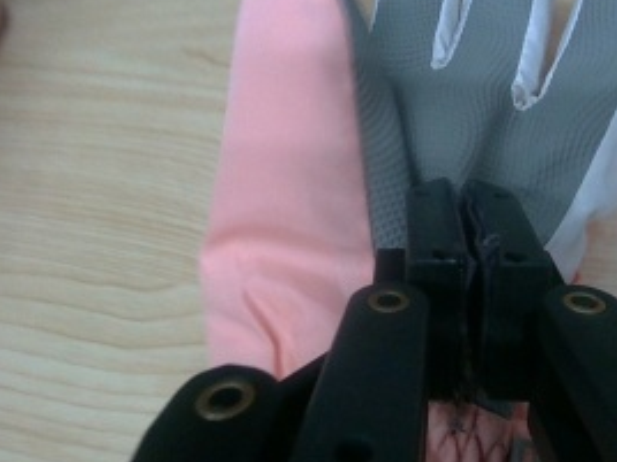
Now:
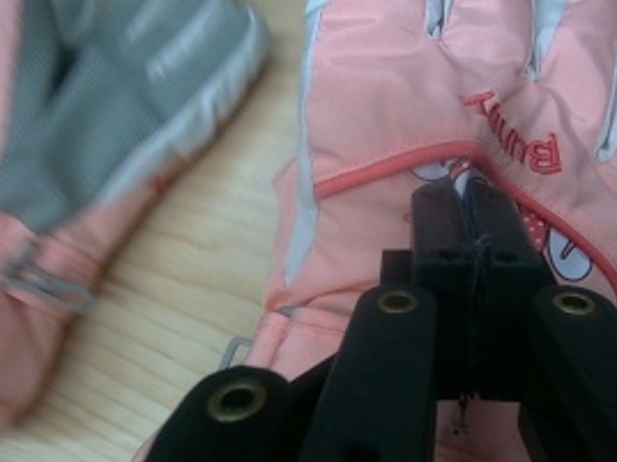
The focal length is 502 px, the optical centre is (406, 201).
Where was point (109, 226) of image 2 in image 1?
hidden
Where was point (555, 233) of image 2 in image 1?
out of view
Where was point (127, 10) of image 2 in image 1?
[415, 15]
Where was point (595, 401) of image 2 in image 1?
on the gripper
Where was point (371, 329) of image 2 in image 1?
on the gripper
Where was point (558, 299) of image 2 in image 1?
on the gripper
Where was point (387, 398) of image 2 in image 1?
on the gripper
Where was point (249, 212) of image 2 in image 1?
out of view
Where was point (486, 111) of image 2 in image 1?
out of view
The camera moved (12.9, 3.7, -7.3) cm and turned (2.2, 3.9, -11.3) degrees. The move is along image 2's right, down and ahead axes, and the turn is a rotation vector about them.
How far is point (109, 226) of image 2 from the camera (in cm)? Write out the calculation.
In image 1: hidden, so can't triangulate
Depth by eye ≈ 18.5 cm
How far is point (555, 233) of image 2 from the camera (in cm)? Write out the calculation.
In image 1: out of view, so can't triangulate
Depth by eye ≈ 12.3 cm
